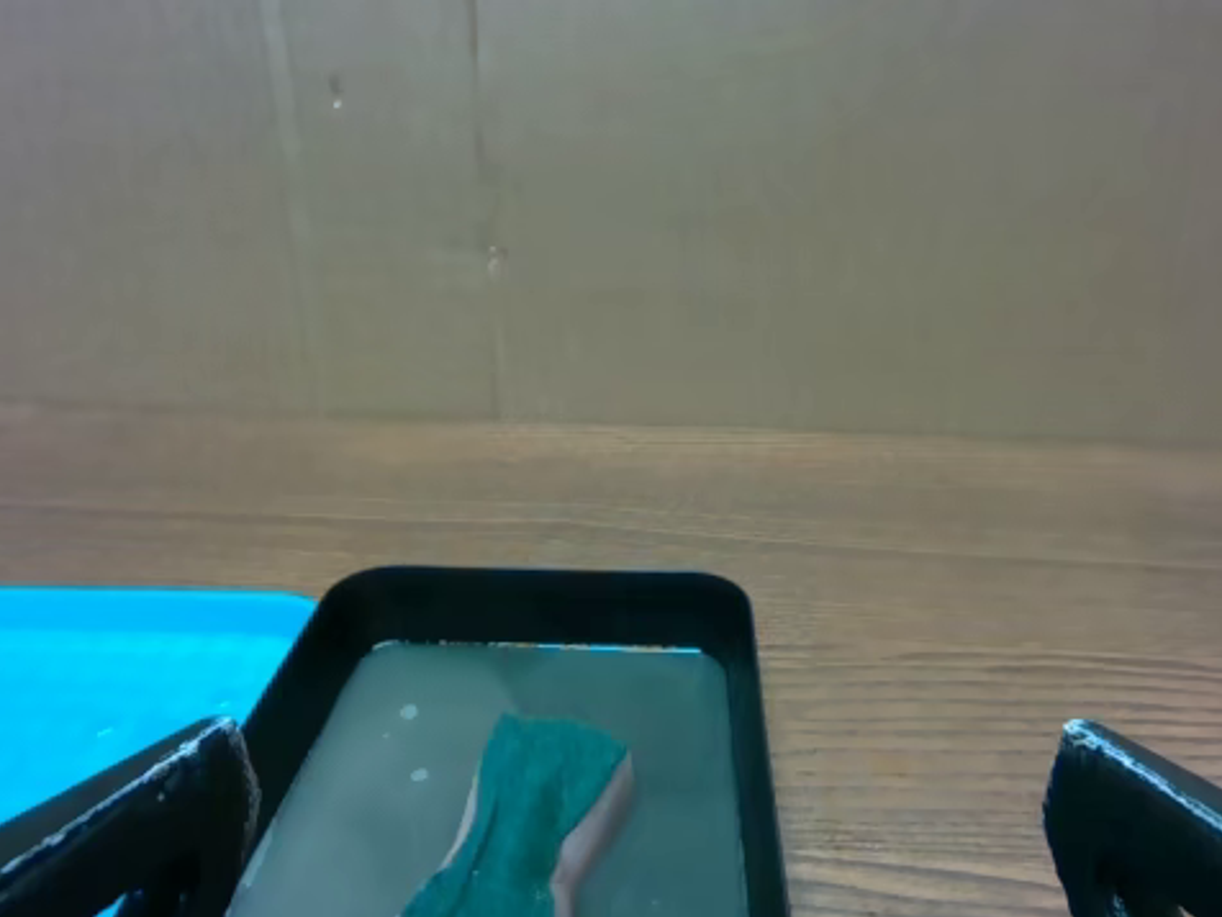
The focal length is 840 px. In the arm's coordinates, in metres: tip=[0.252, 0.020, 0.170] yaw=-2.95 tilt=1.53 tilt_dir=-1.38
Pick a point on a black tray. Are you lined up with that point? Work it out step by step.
Black tray: at (391, 604)
Where the gripper would land if lowered vertically: below the image
Error right in the image ≈ -0.119 m
Error up in the image ≈ 0.245 m
Image right, in the arm's axes = (cos(yaw), sin(yaw)) = (cos(-2.95), sin(-2.95)) = (-0.982, -0.190)
Image up, in the arm's axes = (-sin(yaw), cos(yaw)) = (0.190, -0.982)
Move = error right × image right + error up × image up = -0.119 × (-0.982, -0.190) + 0.245 × (0.190, -0.982) = (0.163, -0.218) m
Target = tip + move = (0.252, 0.020) + (0.163, -0.218) = (0.415, -0.198) m
Distance to move = √(0.163² + (-0.218)²) = 0.272 m
Lined up (within 0.02 m)? 0.272 ≥ 0.02, so no
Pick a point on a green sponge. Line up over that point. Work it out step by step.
Green sponge: at (553, 779)
Where the gripper would land if lowered vertically: below the image
Error right in the image ≈ -0.032 m
Error up in the image ≈ 0.136 m
Image right, in the arm's axes = (cos(yaw), sin(yaw)) = (cos(-2.95), sin(-2.95)) = (-0.982, -0.190)
Image up, in the arm's axes = (-sin(yaw), cos(yaw)) = (0.190, -0.982)
Move = error right × image right + error up × image up = -0.032 × (-0.982, -0.190) + 0.136 × (0.190, -0.982) = (0.057, -0.127) m
Target = tip + move = (0.252, 0.020) + (0.057, -0.127) = (0.309, -0.107) m
Distance to move = √(0.057² + (-0.127)²) = 0.139 m
Lined up before moving (within 0.02 m)? 0.139 ≥ 0.02, so no
